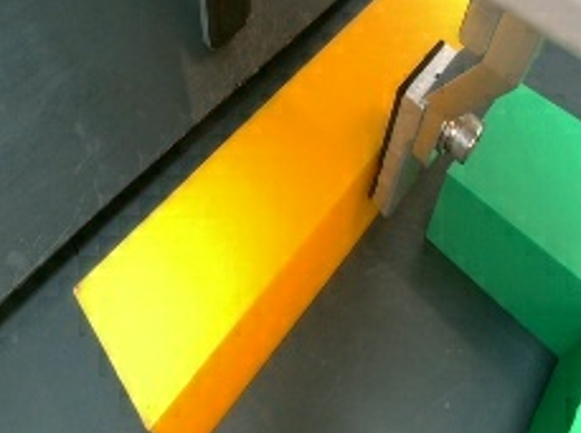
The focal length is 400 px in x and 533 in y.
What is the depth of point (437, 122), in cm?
11.2
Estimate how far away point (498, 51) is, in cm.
9.4
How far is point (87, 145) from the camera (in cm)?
14.9
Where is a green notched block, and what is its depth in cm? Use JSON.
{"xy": [526, 216], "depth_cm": 11.6}
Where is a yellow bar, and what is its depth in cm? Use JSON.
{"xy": [191, 305], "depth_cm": 10.1}
